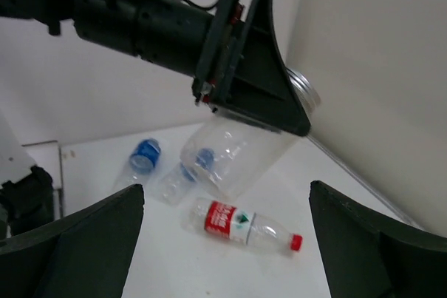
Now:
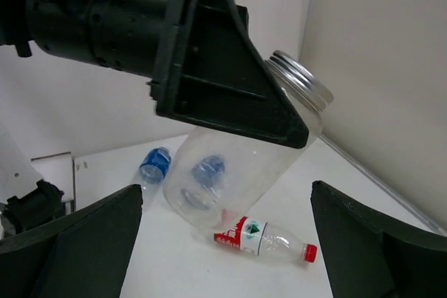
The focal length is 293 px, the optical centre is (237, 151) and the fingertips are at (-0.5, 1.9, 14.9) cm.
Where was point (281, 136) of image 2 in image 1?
[293, 127]
